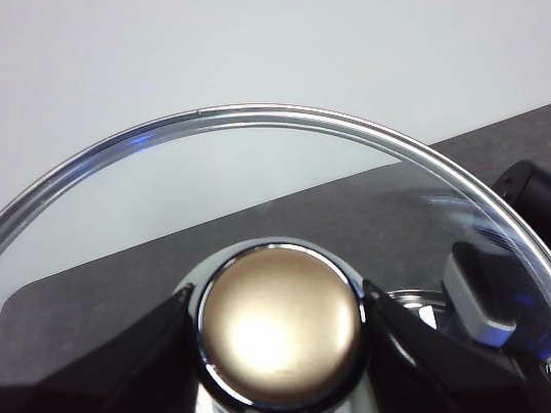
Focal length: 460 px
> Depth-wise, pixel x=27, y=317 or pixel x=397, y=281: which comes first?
pixel x=397, y=281
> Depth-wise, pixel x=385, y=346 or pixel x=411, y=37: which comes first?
pixel x=385, y=346
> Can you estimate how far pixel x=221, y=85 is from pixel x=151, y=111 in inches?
5 inches
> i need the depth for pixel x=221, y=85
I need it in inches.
33 inches
